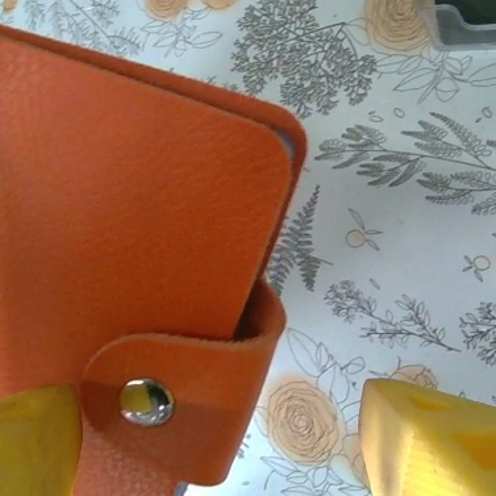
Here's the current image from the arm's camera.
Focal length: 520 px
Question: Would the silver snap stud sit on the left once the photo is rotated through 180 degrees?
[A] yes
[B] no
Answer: [B] no

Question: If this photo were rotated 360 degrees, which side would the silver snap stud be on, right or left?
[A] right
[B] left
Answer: [B] left

